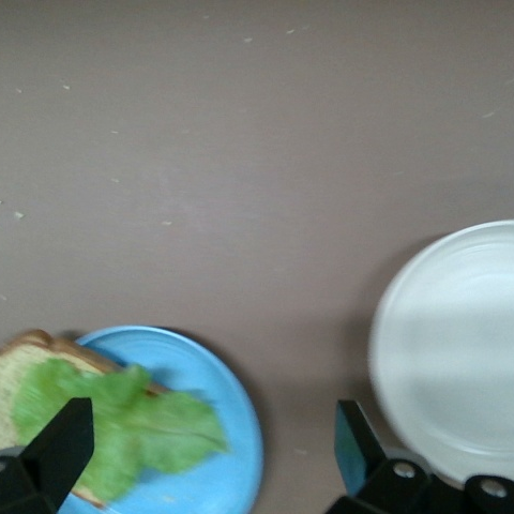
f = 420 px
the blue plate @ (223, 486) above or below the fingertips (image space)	below
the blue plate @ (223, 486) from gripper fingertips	220 mm
